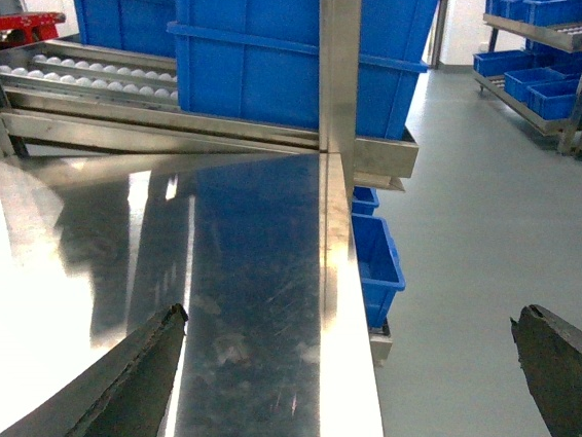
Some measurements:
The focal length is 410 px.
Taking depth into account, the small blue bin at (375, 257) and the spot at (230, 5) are 84 centimeters apart.
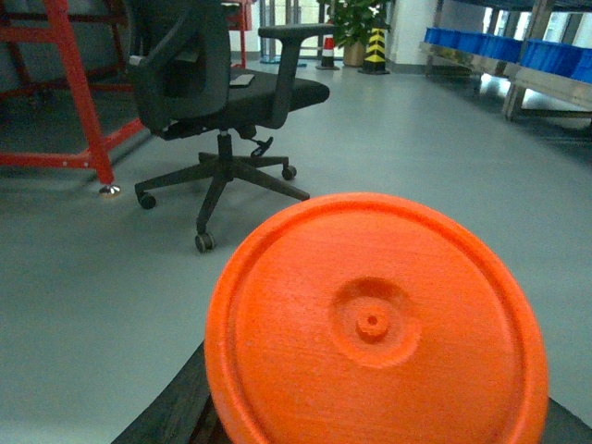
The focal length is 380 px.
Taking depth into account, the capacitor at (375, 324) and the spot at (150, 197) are 139 centimeters apart.
